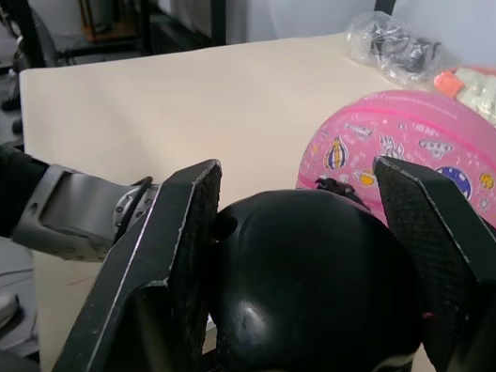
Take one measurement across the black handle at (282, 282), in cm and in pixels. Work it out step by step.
Real size ≈ 4.1 cm
Edges: (209, 282), (416, 282)
Apparent size = 416 − 209 = 207 px
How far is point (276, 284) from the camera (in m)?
0.065
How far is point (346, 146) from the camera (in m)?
0.259
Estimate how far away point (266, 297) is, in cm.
6.3
